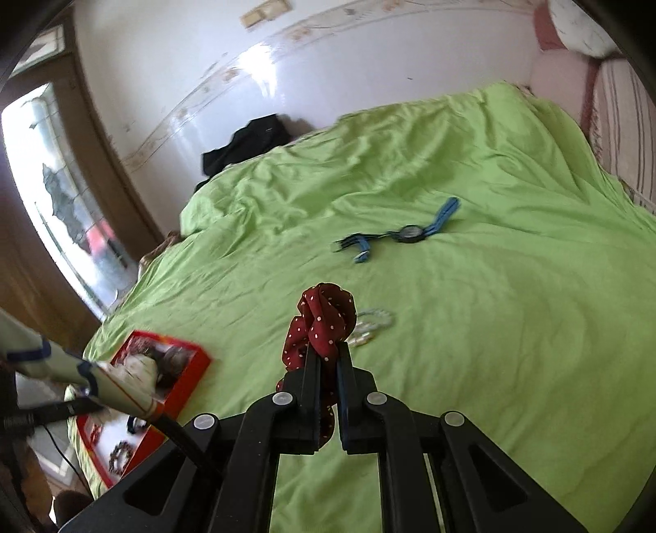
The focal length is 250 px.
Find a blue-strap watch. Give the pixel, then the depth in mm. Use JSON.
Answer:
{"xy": [404, 233], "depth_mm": 382}

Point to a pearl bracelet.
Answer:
[371,328]

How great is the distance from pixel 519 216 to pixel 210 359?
1.599ft

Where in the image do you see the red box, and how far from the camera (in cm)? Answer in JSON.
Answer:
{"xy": [163, 369], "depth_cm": 27.0}

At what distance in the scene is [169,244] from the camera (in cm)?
83.4

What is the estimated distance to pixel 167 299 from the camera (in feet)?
1.701

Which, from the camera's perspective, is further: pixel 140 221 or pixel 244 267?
pixel 140 221

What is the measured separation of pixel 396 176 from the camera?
41.8 centimetres

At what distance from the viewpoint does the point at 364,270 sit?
350mm

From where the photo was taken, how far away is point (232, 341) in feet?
1.108

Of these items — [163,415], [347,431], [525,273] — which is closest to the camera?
[163,415]

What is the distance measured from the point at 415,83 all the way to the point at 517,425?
2.624 ft

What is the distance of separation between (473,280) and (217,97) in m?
0.995

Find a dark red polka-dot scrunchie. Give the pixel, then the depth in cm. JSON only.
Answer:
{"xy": [323, 324], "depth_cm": 11.2}

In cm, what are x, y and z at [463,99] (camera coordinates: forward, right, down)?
(35.1, 28.3, -37.3)

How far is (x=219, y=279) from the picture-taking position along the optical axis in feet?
1.661

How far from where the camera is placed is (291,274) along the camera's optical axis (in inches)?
16.18

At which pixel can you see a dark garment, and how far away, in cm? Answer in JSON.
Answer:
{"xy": [249, 141], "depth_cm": 66.9}

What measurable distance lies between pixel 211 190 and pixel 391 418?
75.4cm

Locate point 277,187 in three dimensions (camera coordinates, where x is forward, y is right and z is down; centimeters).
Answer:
(54.2, -10.5, -22.0)

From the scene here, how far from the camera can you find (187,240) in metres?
0.713

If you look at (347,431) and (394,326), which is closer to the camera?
(347,431)
